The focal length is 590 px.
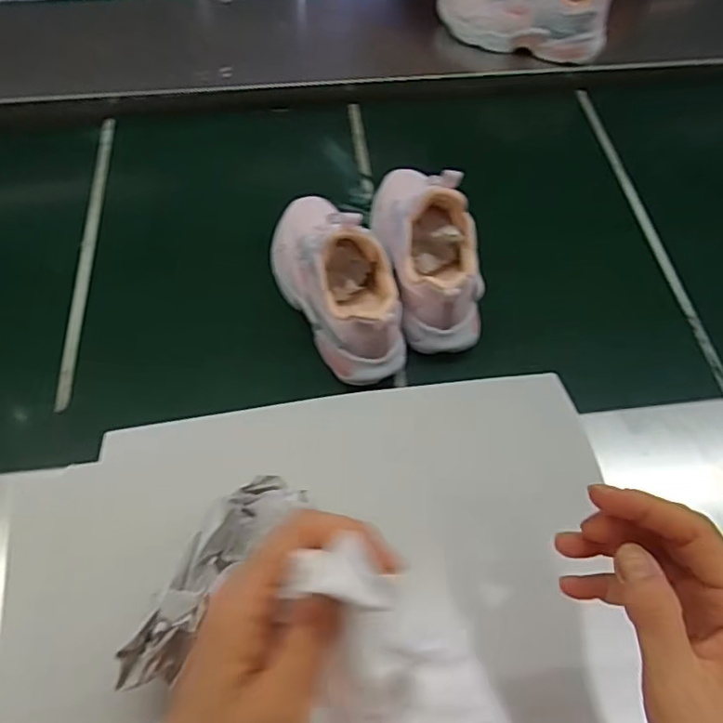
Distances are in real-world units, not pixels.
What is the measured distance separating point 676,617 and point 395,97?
2.426 feet

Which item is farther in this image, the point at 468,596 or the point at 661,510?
the point at 468,596

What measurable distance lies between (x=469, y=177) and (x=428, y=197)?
1.109ft

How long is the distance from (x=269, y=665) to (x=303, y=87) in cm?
73.7

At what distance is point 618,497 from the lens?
0.250m

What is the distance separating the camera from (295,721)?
212 millimetres

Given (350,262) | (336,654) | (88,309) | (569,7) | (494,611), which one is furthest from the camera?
(569,7)

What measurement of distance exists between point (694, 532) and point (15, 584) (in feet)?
1.242

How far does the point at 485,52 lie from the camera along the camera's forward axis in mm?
792

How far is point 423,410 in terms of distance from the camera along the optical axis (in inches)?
16.60

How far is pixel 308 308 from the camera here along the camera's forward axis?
55.9 cm

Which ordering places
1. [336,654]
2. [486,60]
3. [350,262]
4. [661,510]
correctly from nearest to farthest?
[336,654], [661,510], [350,262], [486,60]

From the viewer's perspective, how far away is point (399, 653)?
219 mm

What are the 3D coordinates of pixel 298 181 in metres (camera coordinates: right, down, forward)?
(-0.073, -0.210, 0.690)

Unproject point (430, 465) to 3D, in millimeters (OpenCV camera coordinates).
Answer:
(48, 72, 411)

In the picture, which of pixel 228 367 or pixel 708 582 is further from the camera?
pixel 228 367

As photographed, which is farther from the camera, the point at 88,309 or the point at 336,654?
the point at 88,309

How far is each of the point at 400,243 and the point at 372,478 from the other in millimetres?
236

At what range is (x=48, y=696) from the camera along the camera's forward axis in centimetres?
34.8

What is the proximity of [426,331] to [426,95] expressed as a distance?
430 millimetres

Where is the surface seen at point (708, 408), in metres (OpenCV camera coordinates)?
(0.303, 0.041, 0.516)

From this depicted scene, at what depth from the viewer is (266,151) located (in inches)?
27.78

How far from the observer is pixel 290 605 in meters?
0.220
